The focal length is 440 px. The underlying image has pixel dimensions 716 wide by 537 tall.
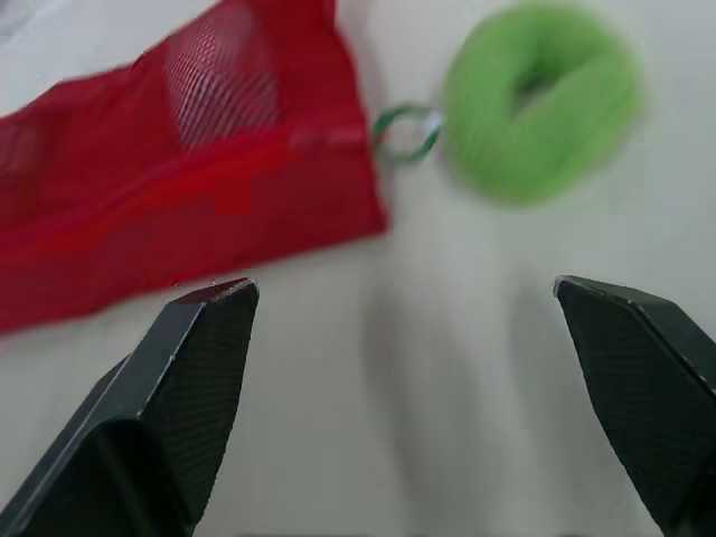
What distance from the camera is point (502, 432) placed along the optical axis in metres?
0.099

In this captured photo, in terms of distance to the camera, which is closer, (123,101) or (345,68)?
(345,68)

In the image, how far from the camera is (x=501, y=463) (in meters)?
0.096

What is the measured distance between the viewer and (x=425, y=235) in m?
0.132

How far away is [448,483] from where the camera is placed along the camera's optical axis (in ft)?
0.326

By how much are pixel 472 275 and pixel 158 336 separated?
0.082m

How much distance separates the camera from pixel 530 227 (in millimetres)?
119

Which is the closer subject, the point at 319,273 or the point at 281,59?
the point at 319,273

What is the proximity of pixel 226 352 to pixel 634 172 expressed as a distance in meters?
0.110

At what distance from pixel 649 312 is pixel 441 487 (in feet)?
0.197

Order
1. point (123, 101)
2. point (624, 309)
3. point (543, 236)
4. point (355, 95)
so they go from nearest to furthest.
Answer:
1. point (624, 309)
2. point (543, 236)
3. point (355, 95)
4. point (123, 101)

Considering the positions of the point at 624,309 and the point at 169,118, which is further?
the point at 169,118

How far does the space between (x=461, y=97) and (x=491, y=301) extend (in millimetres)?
72

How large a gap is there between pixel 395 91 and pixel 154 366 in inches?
5.34

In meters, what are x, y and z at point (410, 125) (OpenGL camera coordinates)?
(0.017, 0.048, -0.152)

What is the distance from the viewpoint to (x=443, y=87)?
15.2 centimetres

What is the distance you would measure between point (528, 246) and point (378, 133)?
69mm

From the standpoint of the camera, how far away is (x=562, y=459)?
0.089m

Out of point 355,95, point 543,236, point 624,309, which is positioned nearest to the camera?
point 624,309

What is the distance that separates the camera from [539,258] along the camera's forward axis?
0.114 metres

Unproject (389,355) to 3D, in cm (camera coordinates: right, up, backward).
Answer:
(0.8, -2.5, -11.9)

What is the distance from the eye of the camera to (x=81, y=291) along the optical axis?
18.2 cm

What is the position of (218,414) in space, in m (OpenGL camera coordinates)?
(-0.025, -0.026, -0.074)
